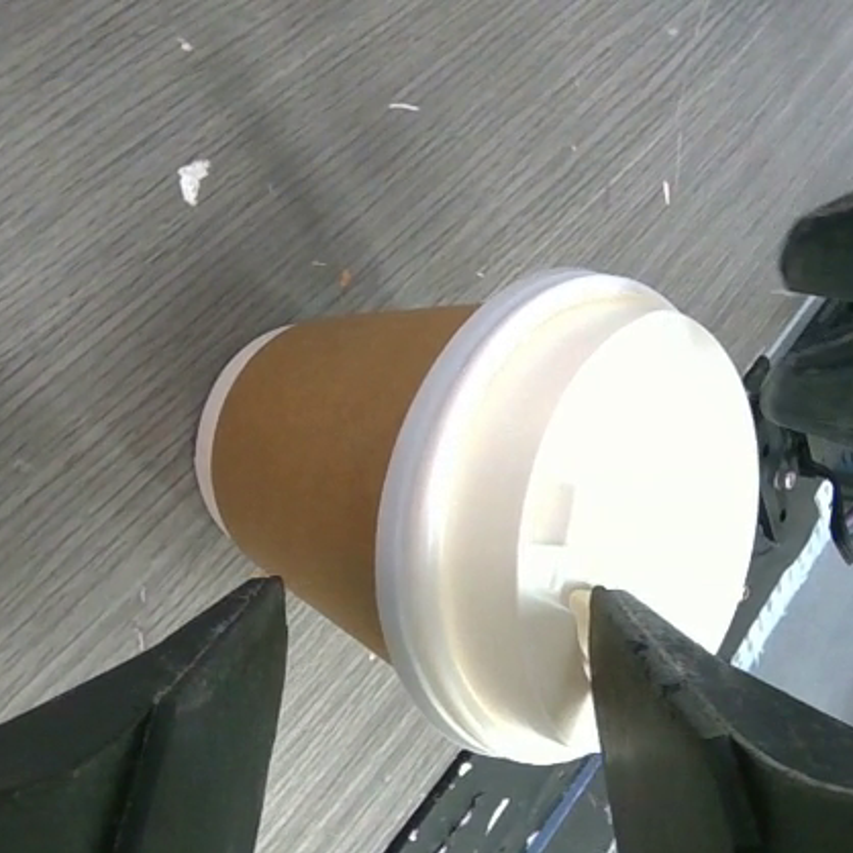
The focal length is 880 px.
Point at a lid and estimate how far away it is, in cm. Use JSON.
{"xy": [572, 468], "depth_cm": 13.2}
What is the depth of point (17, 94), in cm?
16.7
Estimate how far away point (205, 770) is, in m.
0.101
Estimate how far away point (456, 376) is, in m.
0.131
